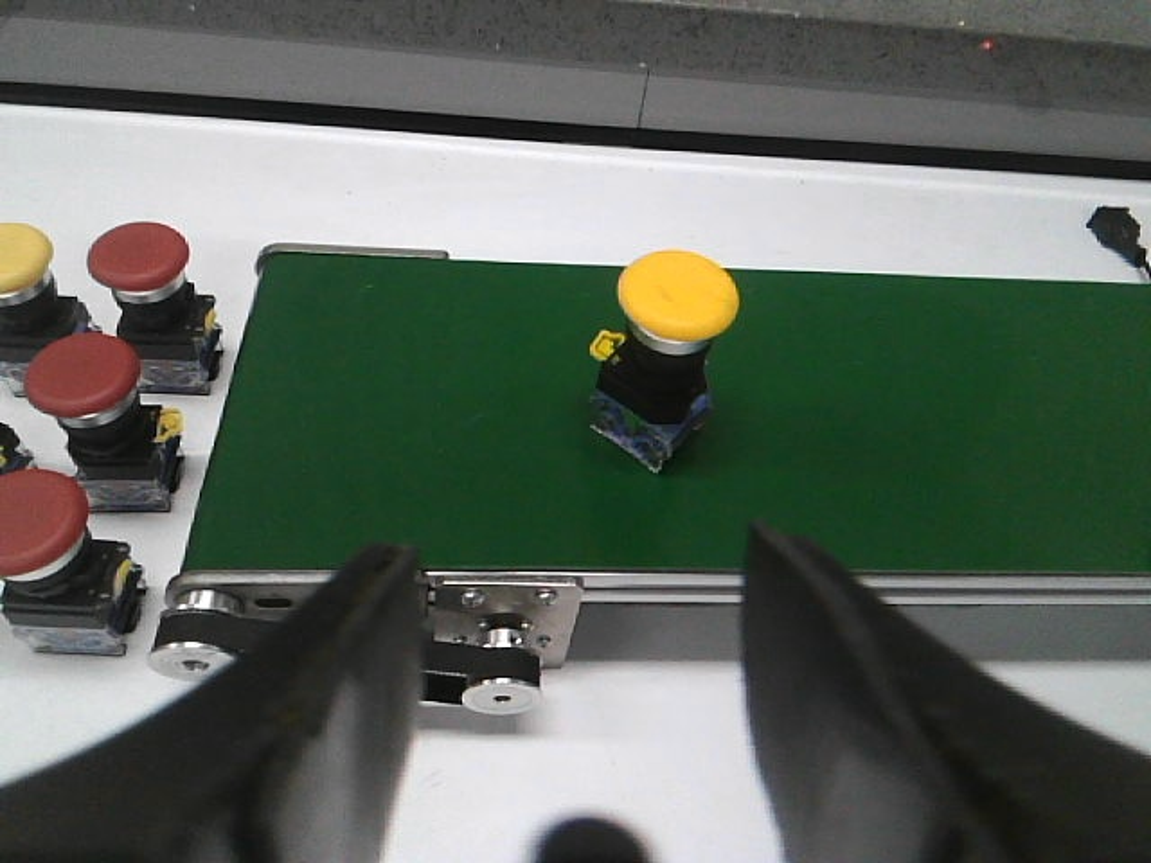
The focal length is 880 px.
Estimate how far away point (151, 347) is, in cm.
38.1
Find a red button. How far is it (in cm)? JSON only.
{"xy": [141, 256], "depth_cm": 35.4}
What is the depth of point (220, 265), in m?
0.46
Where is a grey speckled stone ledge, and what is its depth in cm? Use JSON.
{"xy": [738, 67], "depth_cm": 51.4}
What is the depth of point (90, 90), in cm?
53.1
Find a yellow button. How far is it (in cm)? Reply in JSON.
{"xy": [677, 295], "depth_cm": 26.4}
